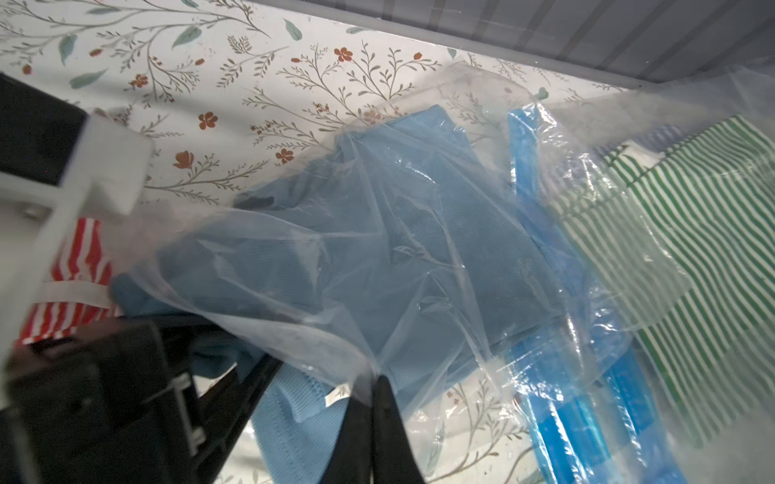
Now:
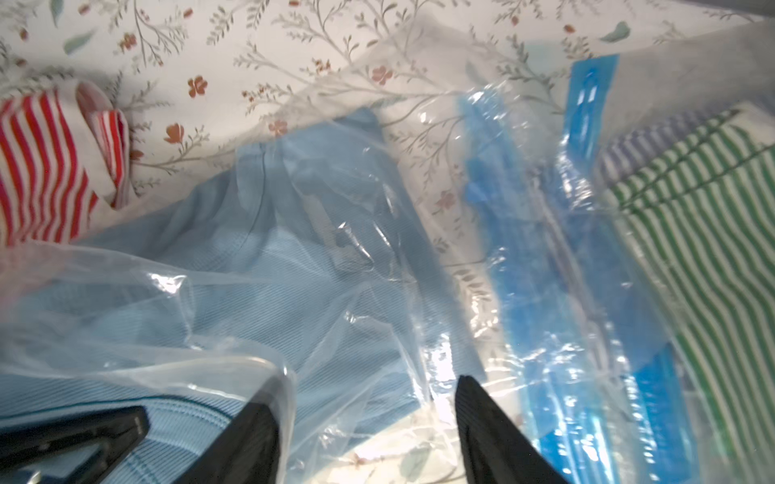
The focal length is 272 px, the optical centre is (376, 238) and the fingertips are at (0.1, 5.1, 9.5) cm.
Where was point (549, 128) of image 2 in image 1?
[505, 158]
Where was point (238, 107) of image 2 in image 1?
[247, 138]
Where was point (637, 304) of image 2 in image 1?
[588, 283]
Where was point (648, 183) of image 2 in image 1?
[580, 194]
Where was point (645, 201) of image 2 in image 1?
[580, 207]
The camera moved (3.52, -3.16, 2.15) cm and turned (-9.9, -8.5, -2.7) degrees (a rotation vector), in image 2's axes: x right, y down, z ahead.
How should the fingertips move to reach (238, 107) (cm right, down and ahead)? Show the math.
In image 1: (247, 138)
Lens distortion: small
With the camera's turn undone = (247, 138) rotated by (9.9, 8.5, 2.7) degrees = (291, 83)
Disparity in x = 291 − 238 = 53 px
Pixels from centre = 291 − 376 = -85 px
Depth = (focal length × move right − pixels from centre × move ahead) / disparity = (272 × 3.52 − (-85) × 2.15) / 53 = (957.44 − (-182.75)) / 53 = 1140.19 / 53 = 21.5 cm
Right of the camera ≈ -11.0 cm
Down from the camera ≈ -9.7 cm
Offset = (right, down, depth) − fingertips = (-11.0, -9.7, 21.5) − (0.1, 5.1, 9.5) = (-11.1, -14.8, 12.0) cm
Between the fingers? no
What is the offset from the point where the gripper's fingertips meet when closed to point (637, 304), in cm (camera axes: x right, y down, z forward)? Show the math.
In image 1: (588, 283)
Lens distortion: small
With the camera's turn undone = (588, 283) rotated by (9.9, 8.5, 2.7) degrees = (655, 251)
Disparity in y = 251 − 304 = -53 px
Pixels from centre = 251 − 238 = 13 px
Depth = (focal length × move down − pixels from centre × move ahead) / disparity = (272 × (-3.16) − 13 × 2.15) / (-53) = (-859.52 − 27.95) / (-53) = -887.47 / (-53) = 16.7 cm
Right of the camera ≈ 16.1 cm
Down from the camera ≈ 3.8 cm
Offset = (right, down, depth) − fingertips = (16.1, 3.8, 16.7) − (0.1, 5.1, 9.5) = (16.0, -1.3, 7.2) cm
Between the fingers? no
